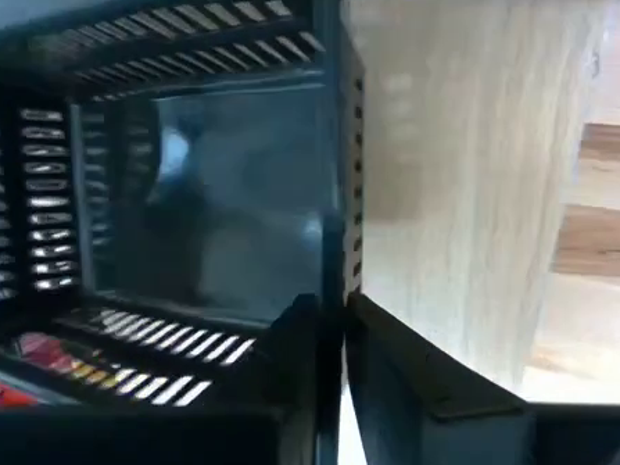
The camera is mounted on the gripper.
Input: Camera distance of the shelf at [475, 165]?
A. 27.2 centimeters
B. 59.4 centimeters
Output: A
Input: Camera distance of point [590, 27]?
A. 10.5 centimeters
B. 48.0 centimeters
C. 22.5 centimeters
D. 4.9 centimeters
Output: C
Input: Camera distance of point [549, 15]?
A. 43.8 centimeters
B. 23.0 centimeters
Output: B
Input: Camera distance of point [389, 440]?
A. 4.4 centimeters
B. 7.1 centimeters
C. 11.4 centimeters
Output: B
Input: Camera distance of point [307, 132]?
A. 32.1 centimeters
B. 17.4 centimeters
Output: B
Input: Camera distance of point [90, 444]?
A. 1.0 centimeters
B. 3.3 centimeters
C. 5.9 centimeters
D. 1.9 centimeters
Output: B
